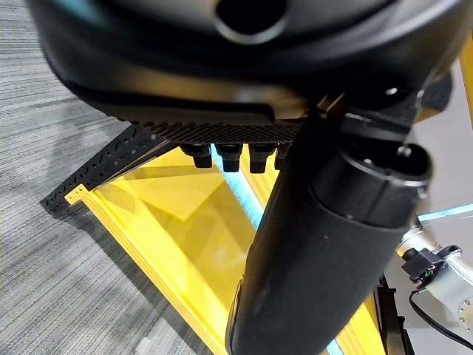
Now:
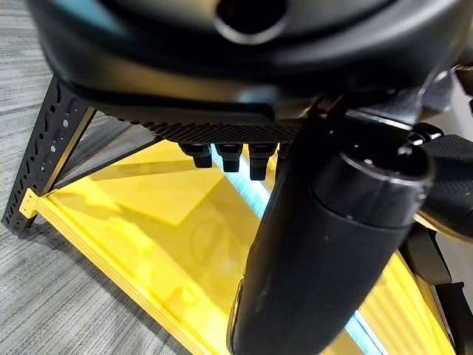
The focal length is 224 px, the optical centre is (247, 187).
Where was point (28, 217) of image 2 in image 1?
[71, 203]
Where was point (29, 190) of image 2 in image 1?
[81, 185]
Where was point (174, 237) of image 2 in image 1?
[181, 230]
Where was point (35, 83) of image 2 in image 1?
hidden
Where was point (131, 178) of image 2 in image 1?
[153, 179]
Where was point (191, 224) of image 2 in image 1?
[194, 221]
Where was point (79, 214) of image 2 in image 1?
[115, 206]
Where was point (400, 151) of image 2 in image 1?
on the gripper
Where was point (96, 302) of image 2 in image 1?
[110, 275]
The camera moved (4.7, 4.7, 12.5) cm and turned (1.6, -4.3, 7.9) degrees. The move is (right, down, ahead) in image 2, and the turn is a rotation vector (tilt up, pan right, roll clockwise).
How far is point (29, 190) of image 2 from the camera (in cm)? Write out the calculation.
Match in image 1: (81, 185)
Lens distortion: small
Without the rotation = (81, 185) rotated by (-1.6, 4.3, -7.9) degrees = (107, 212)
Shift in x = 107 − 29 = 78 px
Pixels from centre = 107 − 247 = -140 px
Depth = (focal length × move right − pixels from centre × move ahead) / shift = (224 × 4.7 − (-140) × 12.5) / 78 = (1052.8 − (-1750)) / 78 = 2802.8 / 78 = 35.9 cm
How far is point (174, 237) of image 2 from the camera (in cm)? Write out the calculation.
Match in image 1: (181, 230)
Lens distortion: small
Without the rotation = (181, 230) rotated by (-1.6, 4.3, -7.9) degrees = (205, 243)
Shift in x = 205 − 174 = 31 px
Pixels from centre = 205 − 247 = -42 px
Depth = (focal length × move right − pixels from centre × move ahead) / shift = (224 × 4.7 − (-42) × 12.5) / 31 = (1052.8 − (-525)) / 31 = 1577.8 / 31 = 50.9 cm
